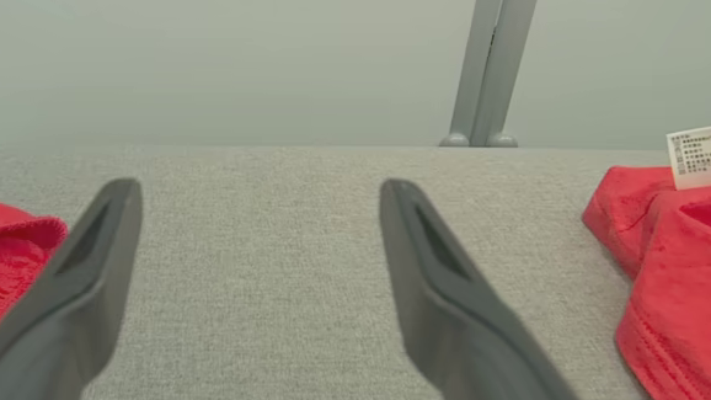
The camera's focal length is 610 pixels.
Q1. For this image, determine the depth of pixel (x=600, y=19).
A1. about 30.8 in

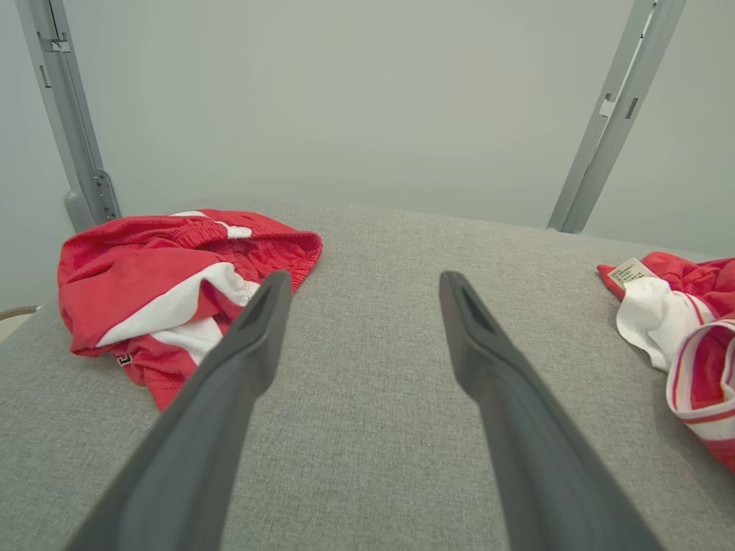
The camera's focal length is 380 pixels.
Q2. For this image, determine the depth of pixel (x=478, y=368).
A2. about 3.2 in

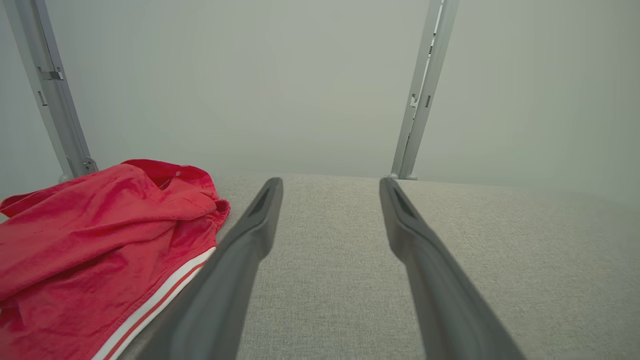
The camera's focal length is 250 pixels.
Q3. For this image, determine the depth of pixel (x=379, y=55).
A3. about 25.5 in

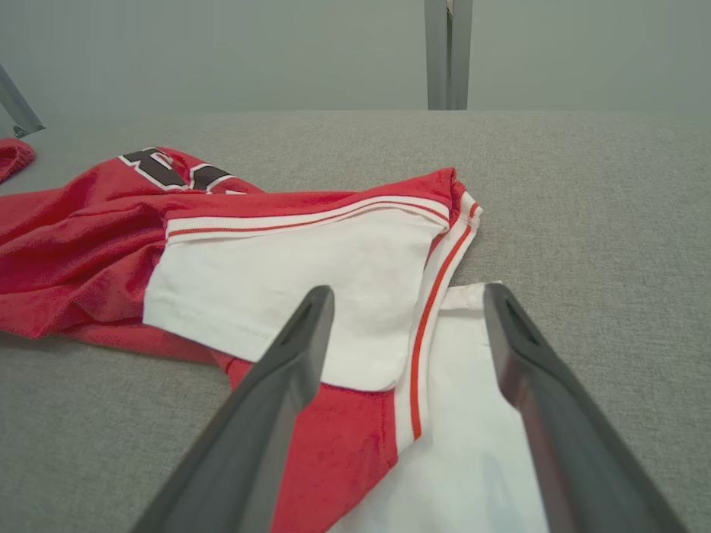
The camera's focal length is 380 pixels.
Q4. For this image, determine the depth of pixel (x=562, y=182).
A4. about 10.7 in

